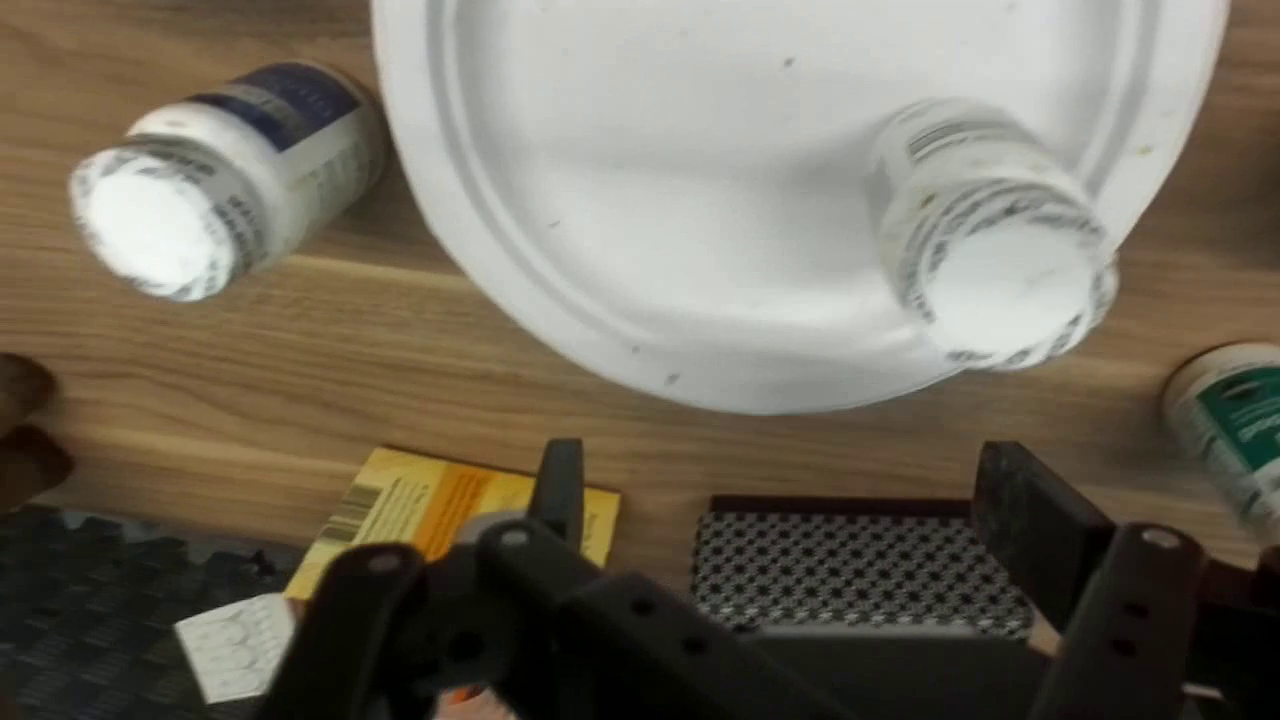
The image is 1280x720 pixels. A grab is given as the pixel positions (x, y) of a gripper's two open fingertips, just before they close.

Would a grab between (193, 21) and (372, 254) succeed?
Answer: No

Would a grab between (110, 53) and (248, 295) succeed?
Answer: Yes

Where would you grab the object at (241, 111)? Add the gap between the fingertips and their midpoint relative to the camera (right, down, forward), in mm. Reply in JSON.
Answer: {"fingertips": [[135, 64], [313, 283]], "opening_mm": 67, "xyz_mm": [-112, -50, 199]}

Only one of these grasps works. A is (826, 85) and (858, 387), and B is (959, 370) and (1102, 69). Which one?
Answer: B

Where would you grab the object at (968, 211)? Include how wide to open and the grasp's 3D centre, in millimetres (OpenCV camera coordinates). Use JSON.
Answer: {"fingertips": [[851, 292], [1126, 157]], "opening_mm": 65, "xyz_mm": [80, -32, 176]}

